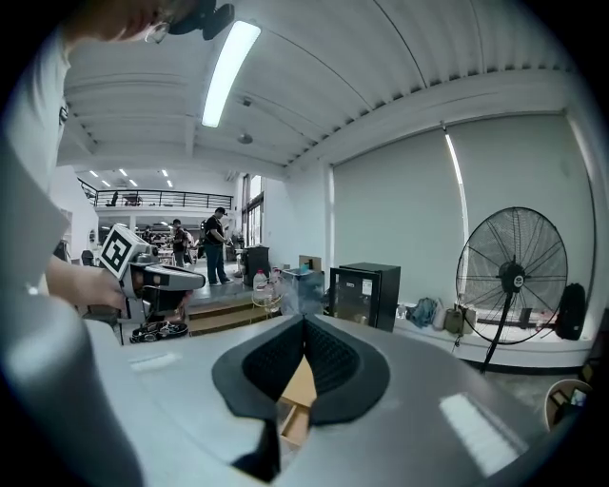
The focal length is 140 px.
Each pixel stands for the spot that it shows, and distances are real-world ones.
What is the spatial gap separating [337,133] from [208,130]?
1.949 meters

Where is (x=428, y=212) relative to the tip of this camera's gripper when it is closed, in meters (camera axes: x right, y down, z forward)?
(1.396, -0.407, 1.176)

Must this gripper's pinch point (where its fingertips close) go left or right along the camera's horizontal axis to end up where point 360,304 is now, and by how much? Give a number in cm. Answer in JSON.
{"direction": "right", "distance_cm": 40.4}

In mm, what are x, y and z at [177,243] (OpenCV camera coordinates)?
(-3402, -36, 3142)

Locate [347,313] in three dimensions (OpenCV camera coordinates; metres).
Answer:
(0.336, 0.528, 1.009)

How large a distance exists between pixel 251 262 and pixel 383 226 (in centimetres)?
262.7

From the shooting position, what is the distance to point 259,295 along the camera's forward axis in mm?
2420

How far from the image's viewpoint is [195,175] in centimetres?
531.0

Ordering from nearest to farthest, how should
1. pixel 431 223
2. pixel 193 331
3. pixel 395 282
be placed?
pixel 395 282
pixel 431 223
pixel 193 331

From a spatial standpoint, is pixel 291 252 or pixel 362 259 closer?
pixel 362 259

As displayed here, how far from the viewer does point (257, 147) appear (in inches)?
88.88

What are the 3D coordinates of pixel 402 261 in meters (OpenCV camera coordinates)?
(1.196, 0.204, 1.544)

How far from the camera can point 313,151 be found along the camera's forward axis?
7.471 ft

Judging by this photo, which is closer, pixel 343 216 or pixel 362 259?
pixel 362 259

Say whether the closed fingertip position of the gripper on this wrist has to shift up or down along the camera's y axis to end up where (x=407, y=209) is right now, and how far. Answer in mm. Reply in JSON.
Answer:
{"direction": "up", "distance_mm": 465}

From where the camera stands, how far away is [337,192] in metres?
2.306

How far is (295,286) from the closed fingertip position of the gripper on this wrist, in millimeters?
1927

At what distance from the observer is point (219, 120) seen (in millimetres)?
1135

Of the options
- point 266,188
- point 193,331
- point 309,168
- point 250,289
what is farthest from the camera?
point 266,188

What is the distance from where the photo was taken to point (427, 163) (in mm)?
1211

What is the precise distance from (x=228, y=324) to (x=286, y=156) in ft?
10.364

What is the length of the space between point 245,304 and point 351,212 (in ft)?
7.615

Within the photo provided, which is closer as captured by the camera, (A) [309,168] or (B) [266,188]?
(A) [309,168]

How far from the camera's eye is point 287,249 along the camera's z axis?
10.277ft

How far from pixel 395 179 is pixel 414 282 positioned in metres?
1.284

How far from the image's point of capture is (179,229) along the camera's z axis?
10.545ft

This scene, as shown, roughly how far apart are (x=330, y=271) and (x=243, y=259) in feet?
8.646
